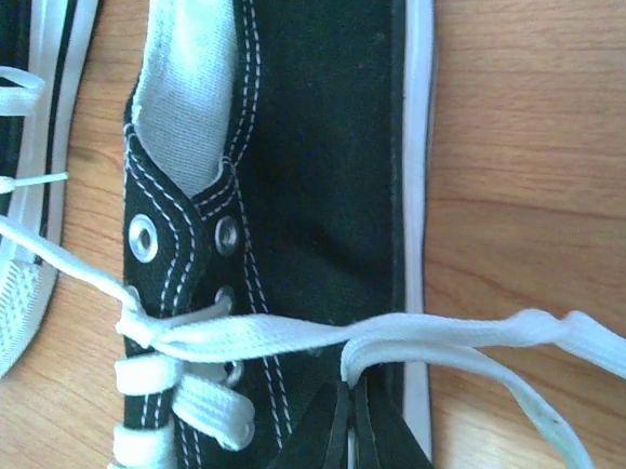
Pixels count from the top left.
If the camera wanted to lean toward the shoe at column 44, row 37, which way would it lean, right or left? left
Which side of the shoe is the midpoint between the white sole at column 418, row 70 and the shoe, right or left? right
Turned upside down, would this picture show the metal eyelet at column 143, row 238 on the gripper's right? yes
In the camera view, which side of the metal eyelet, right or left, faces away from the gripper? left
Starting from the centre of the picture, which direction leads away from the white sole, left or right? left
